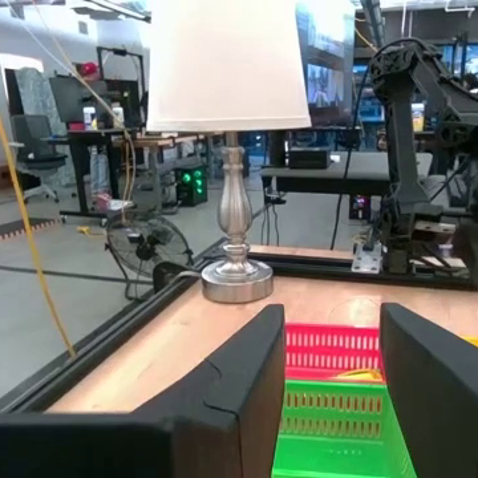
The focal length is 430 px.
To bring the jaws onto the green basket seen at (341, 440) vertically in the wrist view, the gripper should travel 26.1 cm down.
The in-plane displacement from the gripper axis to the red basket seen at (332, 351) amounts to 4.4 cm to the right and 25.3 cm down.
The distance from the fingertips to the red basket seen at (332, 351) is 44.3 cm.
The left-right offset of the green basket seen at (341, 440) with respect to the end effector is 4.1 cm to the right.
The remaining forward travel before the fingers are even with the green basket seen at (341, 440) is 22.5 cm.
